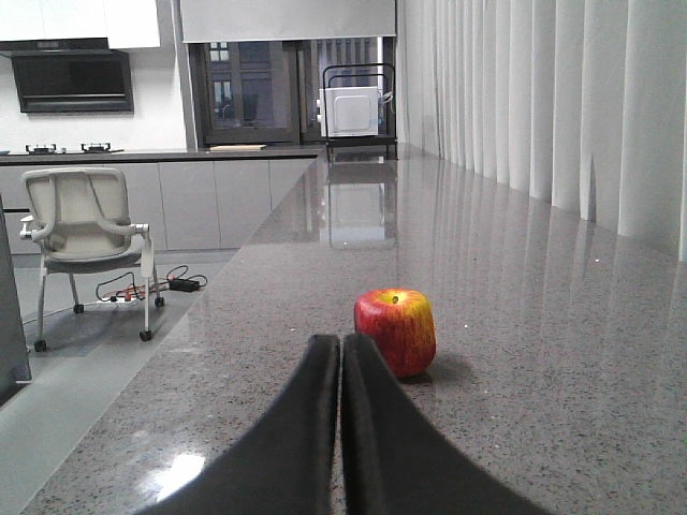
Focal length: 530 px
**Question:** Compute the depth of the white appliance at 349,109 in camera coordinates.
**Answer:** 113.1 inches

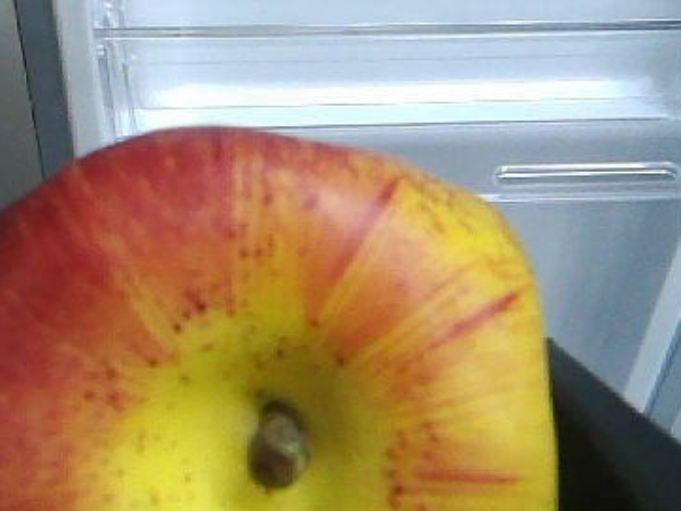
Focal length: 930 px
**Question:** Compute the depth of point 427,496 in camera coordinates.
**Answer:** 3.5 inches

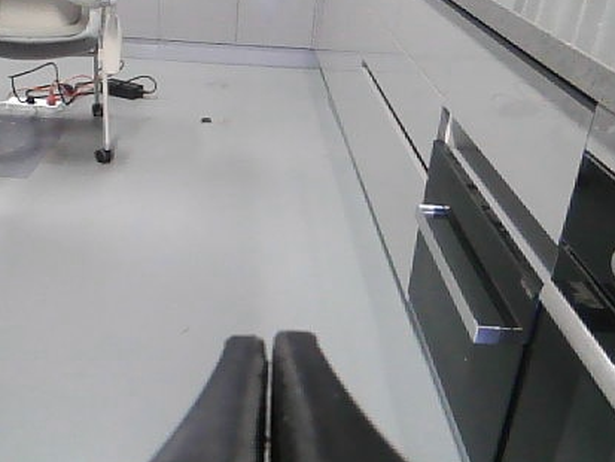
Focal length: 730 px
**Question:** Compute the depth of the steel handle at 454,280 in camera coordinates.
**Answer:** 49.7 inches

